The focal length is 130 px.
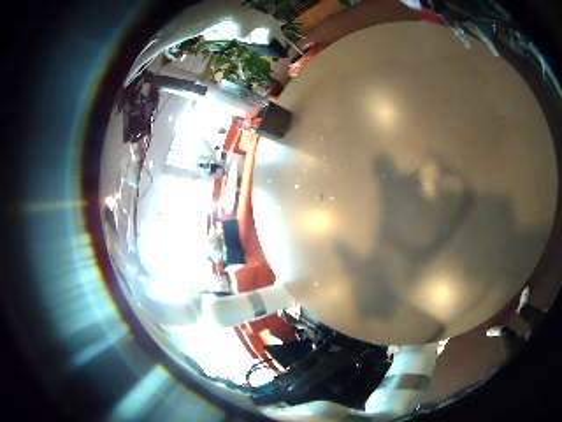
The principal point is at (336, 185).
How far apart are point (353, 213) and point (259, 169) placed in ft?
1.424

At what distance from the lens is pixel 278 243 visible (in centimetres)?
33.3

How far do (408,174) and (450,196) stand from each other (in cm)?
6.6

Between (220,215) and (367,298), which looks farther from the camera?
(220,215)

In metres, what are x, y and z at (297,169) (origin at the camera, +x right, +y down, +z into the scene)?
(-0.100, -0.041, 0.322)

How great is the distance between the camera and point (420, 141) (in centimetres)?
17.2

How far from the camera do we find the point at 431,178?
0.158m

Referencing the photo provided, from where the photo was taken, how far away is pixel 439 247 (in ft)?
0.449

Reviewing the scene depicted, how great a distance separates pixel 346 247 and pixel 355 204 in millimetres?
76

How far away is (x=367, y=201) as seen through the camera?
20.8 centimetres

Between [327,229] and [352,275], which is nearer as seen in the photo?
[352,275]

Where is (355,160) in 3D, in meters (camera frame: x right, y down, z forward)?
(0.033, -0.045, 0.232)

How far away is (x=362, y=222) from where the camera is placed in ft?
0.679

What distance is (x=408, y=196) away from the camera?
17.4cm

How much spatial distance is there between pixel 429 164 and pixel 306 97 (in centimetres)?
39.6

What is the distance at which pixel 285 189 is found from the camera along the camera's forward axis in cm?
34.2

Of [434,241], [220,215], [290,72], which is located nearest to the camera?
[434,241]

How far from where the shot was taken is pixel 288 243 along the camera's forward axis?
0.305 m

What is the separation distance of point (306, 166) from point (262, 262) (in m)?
1.197

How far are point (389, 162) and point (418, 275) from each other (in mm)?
174

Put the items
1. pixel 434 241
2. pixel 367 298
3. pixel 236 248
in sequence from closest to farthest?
pixel 434 241, pixel 367 298, pixel 236 248

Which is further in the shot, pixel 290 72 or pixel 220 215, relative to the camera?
pixel 220 215

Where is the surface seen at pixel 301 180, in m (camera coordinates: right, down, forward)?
(-0.087, -0.013, 0.309)
